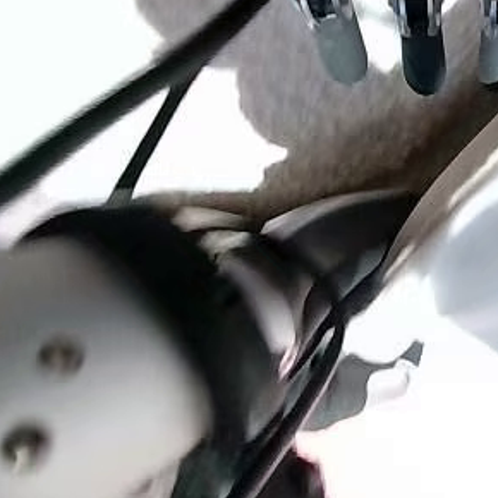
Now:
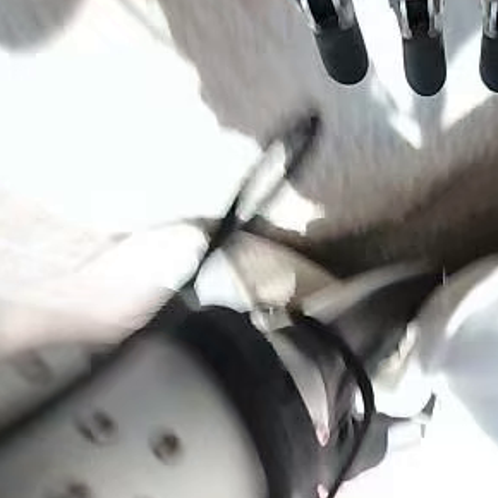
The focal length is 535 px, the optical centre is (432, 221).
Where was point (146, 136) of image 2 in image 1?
[100, 70]
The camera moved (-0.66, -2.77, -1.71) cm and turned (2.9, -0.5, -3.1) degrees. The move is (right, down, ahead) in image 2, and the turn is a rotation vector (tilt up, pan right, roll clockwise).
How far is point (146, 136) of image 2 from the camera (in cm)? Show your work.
Same point in image 1: (100, 70)
Lens distortion: small
Without the rotation = (100, 70) rotated by (-2.9, 0.5, 3.1) degrees = (119, 82)
Shift in y = 82 - 136 = -54 px
Pixels from centre = 82 - 221 = -139 px
Depth = (focal length * move down - pixels from centre * move ahead) / shift = (535 * (-2.77) - (-139) * (-1.71)) / (-54) = (-1481.95 - 237.69) / (-54) = -1719.64 / (-54) = 31.8 cm
